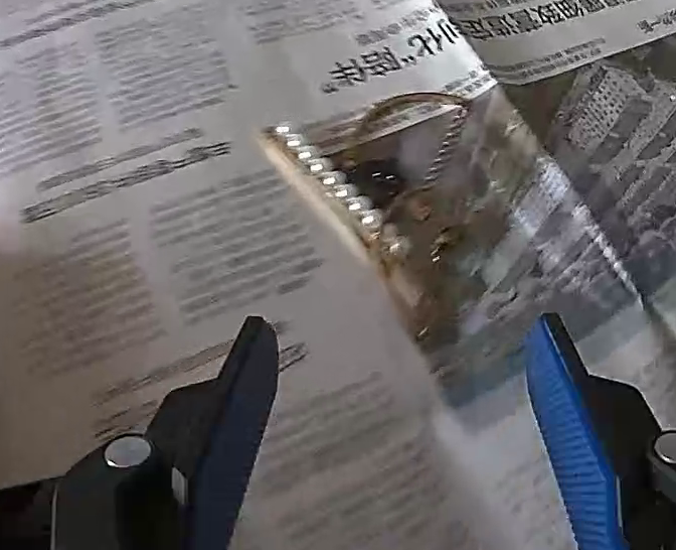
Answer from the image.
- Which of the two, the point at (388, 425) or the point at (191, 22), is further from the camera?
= point at (191, 22)
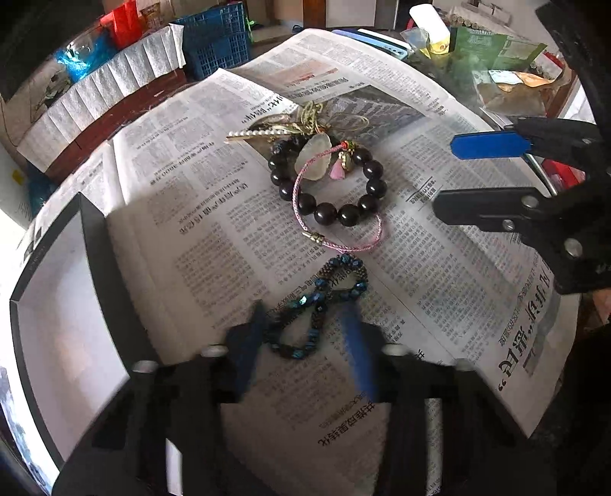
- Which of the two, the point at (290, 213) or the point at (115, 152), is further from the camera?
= point at (115, 152)
